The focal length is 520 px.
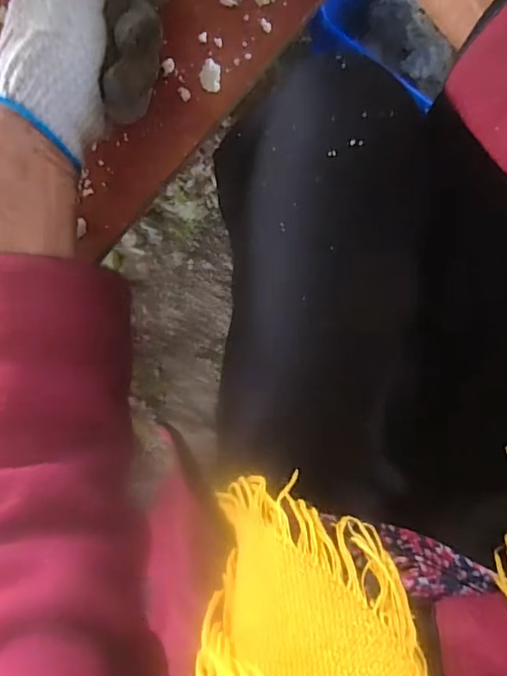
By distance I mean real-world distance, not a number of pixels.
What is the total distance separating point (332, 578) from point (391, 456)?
16.2 cm

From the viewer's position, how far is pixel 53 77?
25.5 centimetres

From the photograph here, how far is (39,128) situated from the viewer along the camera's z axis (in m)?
0.264

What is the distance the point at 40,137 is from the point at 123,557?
8.56 inches

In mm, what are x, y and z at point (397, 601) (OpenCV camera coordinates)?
(41, 74, 153)

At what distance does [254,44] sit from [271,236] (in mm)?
146

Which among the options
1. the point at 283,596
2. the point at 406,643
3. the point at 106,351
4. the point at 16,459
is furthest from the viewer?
the point at 106,351

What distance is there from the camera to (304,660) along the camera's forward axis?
0.144 m

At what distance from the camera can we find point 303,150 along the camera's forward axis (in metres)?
0.248

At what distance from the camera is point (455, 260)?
11.83 inches

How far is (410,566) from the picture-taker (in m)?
0.302

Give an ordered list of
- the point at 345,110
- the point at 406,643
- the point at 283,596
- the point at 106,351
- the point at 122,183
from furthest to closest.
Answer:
the point at 122,183 > the point at 106,351 > the point at 345,110 > the point at 283,596 > the point at 406,643

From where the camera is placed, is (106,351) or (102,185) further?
(102,185)

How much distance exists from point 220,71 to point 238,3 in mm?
43

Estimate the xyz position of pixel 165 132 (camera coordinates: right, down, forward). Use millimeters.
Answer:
(-58, -135, 335)

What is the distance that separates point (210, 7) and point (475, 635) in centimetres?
36.1

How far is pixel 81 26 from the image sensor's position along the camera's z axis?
25.4 cm

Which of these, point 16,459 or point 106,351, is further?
point 106,351

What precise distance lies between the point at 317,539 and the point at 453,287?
18.6cm

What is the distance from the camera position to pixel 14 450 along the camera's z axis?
0.271 m

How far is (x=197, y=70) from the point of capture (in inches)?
12.88

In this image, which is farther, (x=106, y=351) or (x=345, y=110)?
(x=106, y=351)

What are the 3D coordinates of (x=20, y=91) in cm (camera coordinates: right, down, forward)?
(-11.5, -12.1, 25.2)
